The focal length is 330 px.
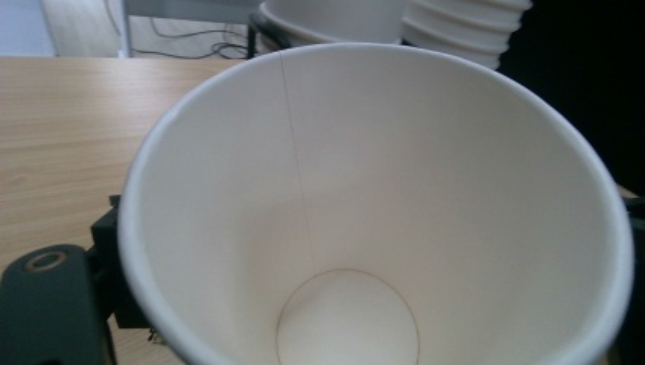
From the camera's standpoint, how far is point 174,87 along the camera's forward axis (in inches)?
14.36

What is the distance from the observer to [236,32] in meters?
2.401

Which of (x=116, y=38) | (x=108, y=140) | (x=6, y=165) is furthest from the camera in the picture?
(x=116, y=38)

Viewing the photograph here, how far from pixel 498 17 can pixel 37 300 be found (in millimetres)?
258

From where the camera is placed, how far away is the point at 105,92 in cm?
32.4

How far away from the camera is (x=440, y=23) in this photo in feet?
0.712

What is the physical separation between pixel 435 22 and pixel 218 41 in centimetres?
228.4

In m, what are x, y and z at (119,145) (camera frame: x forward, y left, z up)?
(0.269, 0.166, 0.031)

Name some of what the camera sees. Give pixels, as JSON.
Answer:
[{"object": "empty cup", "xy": [365, 189]}]

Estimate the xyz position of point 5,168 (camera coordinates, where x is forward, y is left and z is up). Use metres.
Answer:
(0.222, 0.215, 0.010)

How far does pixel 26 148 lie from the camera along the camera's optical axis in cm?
24.0

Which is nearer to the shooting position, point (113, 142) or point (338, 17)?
point (338, 17)

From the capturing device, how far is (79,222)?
8.04 inches

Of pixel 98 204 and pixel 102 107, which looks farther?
pixel 102 107

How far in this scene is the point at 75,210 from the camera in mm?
210

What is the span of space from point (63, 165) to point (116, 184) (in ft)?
0.139

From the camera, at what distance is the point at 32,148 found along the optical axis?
242mm

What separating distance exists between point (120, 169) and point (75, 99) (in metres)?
0.115
